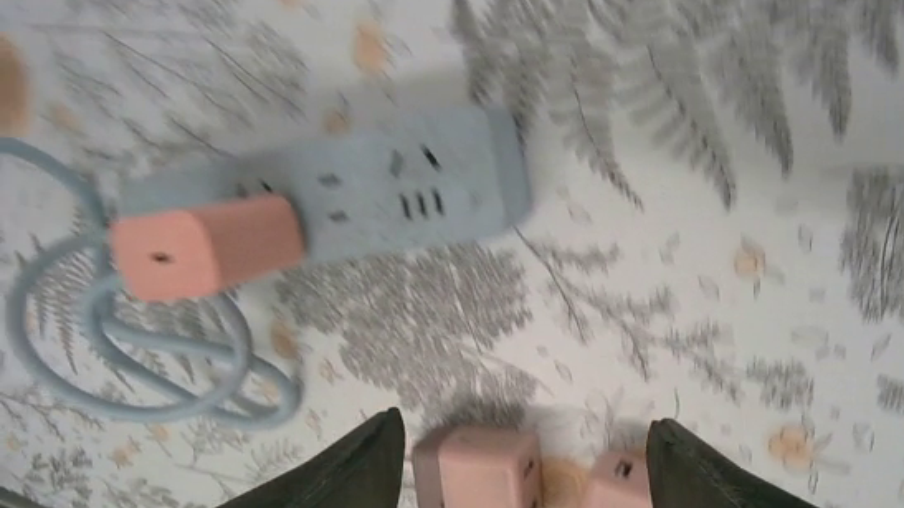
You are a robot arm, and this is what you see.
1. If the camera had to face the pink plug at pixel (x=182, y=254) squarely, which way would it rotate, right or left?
left
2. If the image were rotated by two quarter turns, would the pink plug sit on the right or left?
right
